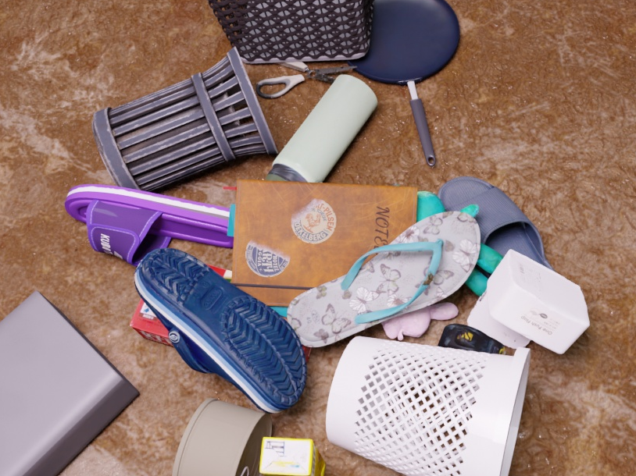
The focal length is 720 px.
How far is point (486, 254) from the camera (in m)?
0.91
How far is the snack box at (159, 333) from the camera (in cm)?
96.2
